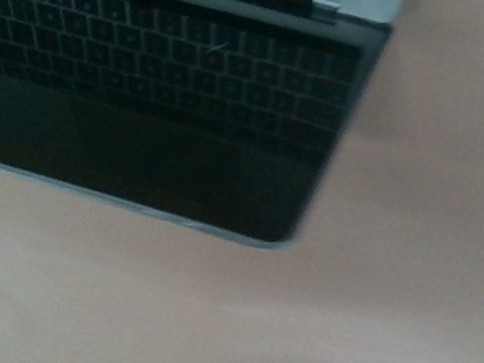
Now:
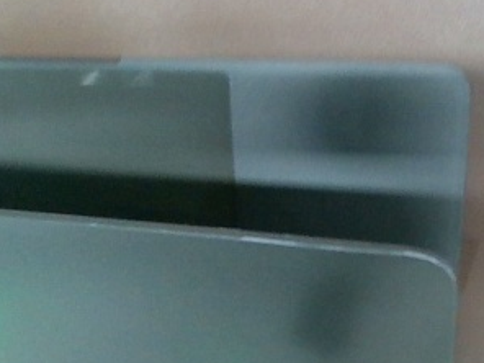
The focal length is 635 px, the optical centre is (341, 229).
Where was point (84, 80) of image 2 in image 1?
out of view
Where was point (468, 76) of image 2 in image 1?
out of view
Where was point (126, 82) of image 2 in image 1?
out of view
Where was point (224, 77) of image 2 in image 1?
out of view
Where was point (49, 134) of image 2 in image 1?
out of view
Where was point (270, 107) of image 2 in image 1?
out of view
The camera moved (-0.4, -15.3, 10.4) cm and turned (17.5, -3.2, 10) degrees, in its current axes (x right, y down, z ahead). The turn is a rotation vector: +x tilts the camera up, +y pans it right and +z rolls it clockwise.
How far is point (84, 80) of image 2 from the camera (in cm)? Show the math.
In image 1: out of view, so can't triangulate
Estimated depth ≈ 23.0 cm
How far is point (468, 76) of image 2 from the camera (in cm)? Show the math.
In image 1: out of view, so can't triangulate
Estimated depth ≈ 21.3 cm
